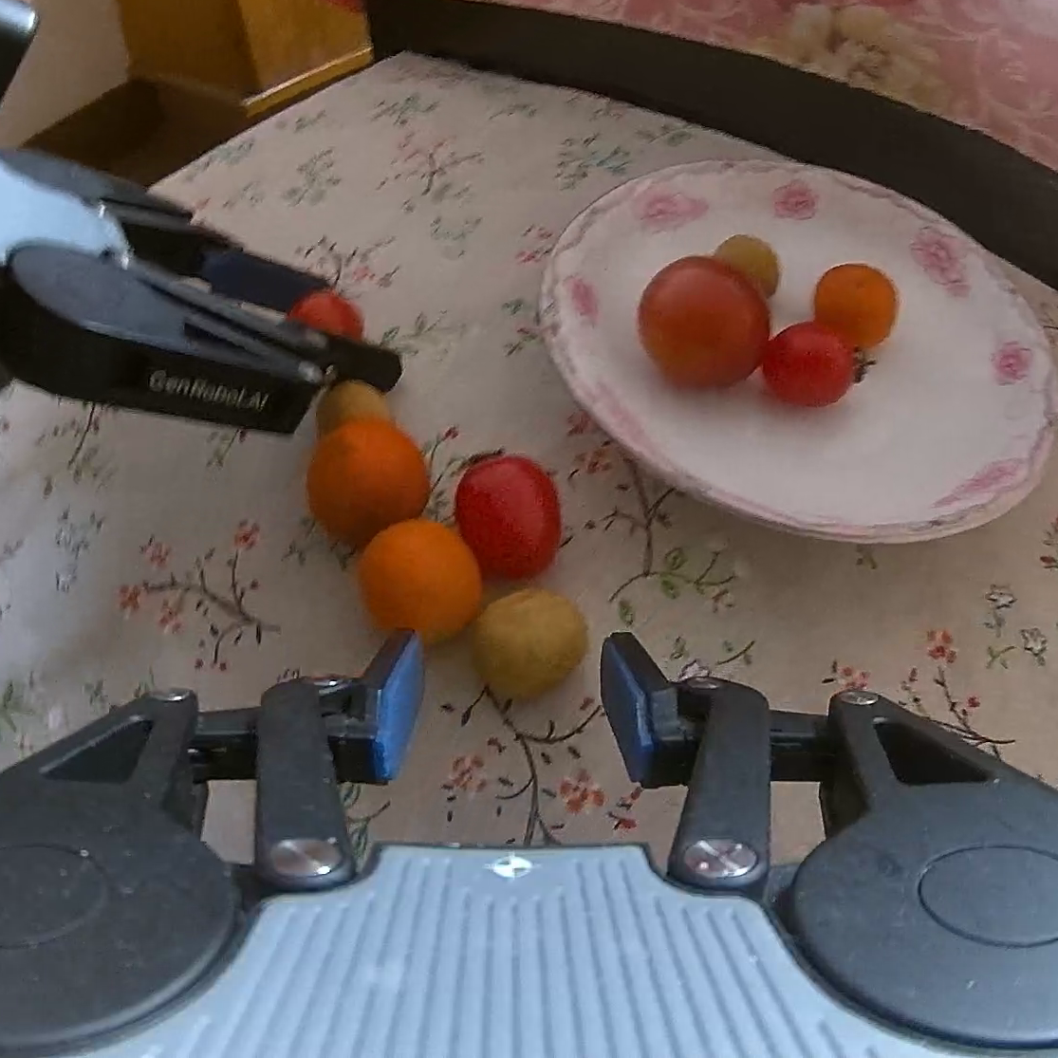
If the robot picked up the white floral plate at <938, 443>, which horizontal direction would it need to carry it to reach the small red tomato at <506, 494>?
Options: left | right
left
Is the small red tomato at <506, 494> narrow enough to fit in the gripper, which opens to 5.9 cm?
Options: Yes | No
Yes
